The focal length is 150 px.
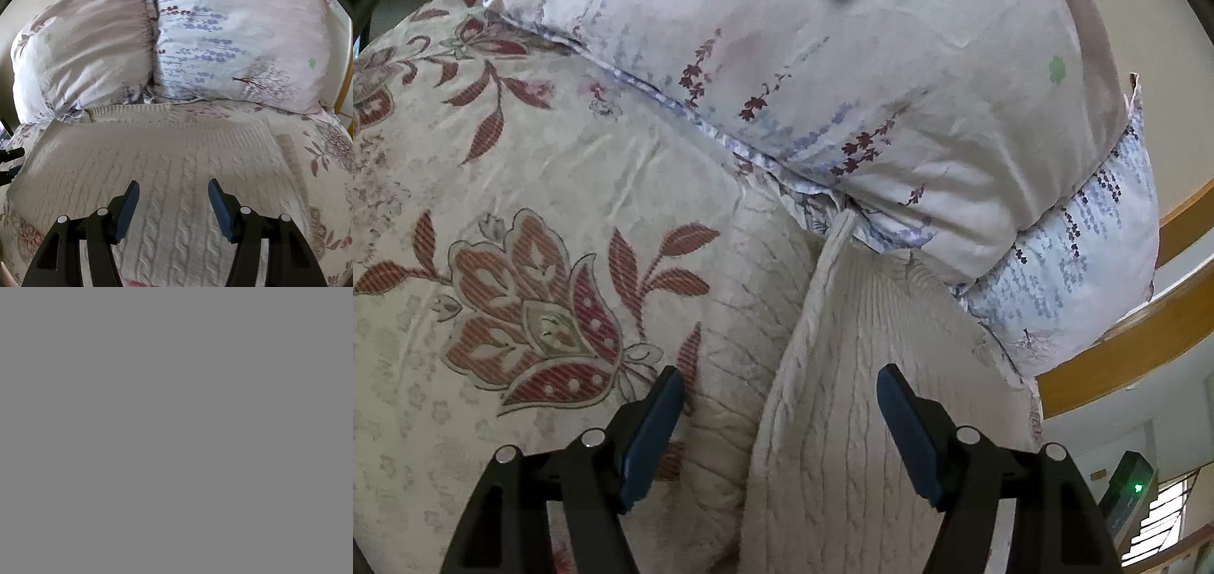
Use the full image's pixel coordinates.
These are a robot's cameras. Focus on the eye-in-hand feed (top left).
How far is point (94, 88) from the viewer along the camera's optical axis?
22.8 cm

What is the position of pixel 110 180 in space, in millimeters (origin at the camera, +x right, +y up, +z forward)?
(-87, -48, 174)

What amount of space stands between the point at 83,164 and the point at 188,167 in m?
0.161

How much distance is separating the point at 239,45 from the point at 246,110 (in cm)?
12.6

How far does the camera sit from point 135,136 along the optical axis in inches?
8.72

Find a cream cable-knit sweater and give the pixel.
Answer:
(165, 162)

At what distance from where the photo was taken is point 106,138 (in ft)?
0.739

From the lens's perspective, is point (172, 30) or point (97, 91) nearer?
point (172, 30)

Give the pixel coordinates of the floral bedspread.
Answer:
(335, 181)

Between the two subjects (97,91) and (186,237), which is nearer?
(186,237)

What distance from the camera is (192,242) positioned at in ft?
0.395

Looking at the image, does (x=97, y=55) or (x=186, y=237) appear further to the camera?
(x=97, y=55)

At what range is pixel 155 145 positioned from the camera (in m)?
0.208

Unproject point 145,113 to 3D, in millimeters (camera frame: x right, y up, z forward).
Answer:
(-55, 53, 249)

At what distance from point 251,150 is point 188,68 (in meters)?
0.167

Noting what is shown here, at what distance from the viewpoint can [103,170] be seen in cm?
18.4

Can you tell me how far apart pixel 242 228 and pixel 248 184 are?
10.4 centimetres

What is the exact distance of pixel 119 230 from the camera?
0.211 feet

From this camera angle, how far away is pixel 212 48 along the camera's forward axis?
0.196 meters
